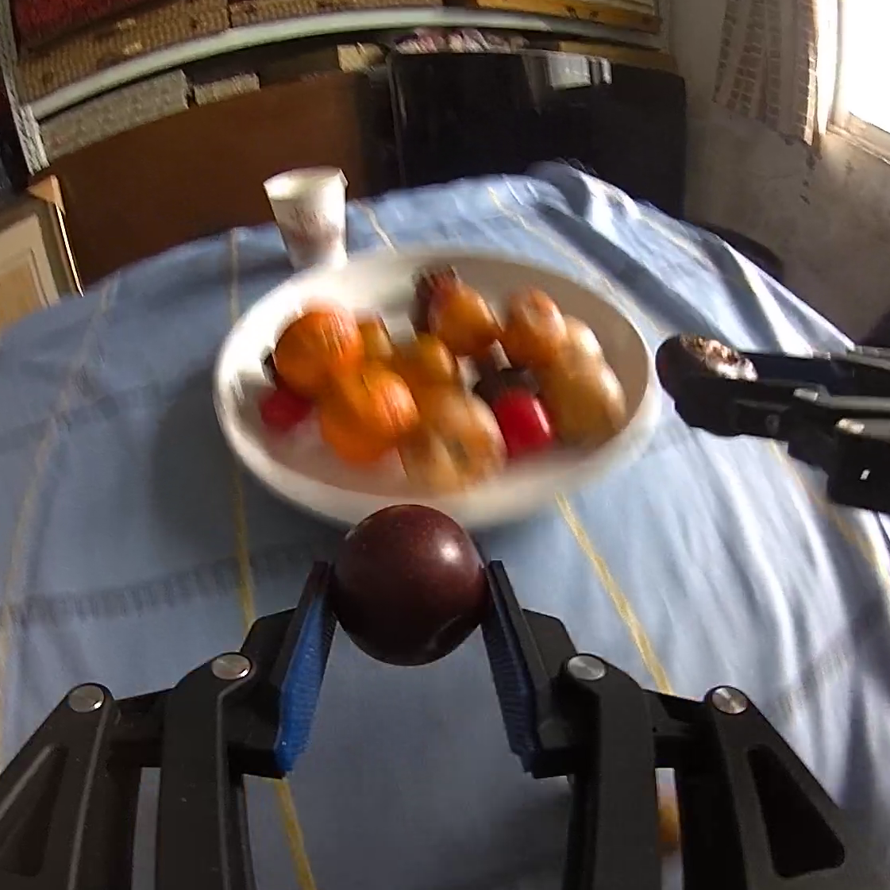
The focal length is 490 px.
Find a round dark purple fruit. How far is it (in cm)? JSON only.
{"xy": [409, 583], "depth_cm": 10.0}
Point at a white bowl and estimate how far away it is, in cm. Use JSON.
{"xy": [639, 408], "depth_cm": 22.9}
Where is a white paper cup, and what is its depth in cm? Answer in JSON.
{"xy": [306, 215], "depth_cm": 38.5}
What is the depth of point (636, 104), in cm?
106.1
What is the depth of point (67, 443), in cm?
29.0
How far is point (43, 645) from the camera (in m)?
0.19
